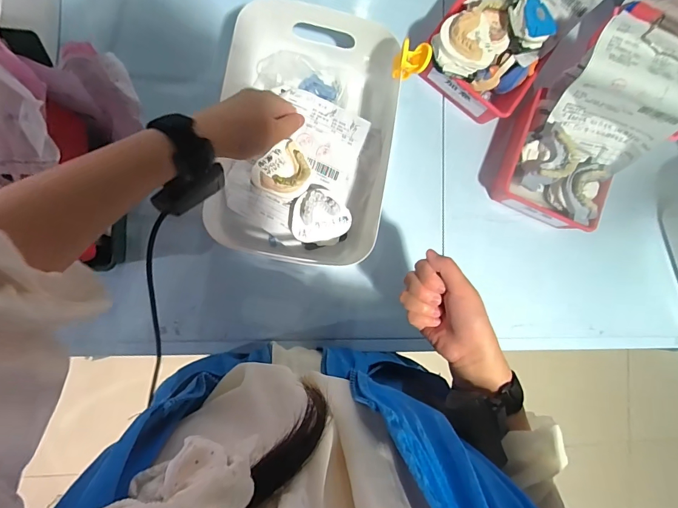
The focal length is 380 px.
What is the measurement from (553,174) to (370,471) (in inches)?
19.13

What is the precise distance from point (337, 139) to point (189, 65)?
0.241 m

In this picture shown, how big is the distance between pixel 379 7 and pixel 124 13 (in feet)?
1.228

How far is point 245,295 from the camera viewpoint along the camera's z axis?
0.549m

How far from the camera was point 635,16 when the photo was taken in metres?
0.445

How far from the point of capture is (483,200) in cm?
61.3

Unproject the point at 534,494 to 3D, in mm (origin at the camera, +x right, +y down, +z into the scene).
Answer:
(185, 227, 355)

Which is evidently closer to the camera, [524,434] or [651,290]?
[524,434]

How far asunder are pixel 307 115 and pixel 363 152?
3.78 inches

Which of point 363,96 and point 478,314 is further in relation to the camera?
point 363,96

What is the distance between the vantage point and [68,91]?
0.376m

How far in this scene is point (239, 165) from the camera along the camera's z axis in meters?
0.543

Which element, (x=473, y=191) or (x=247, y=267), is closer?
(x=247, y=267)

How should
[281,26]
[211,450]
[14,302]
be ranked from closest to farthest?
[211,450], [14,302], [281,26]

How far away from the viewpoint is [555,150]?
21.33 inches

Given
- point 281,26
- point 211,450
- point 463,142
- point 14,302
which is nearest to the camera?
point 211,450

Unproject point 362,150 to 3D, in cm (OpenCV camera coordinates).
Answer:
(3.4, -14.8, 55.0)

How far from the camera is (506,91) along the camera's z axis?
0.589 m

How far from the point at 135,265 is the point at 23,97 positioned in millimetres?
237

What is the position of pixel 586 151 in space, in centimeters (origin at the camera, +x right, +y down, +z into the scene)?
(37.7, -15.5, 58.0)

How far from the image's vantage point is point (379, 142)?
20.66 inches

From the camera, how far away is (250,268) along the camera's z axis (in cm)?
55.2

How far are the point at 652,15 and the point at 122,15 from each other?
67.6 centimetres
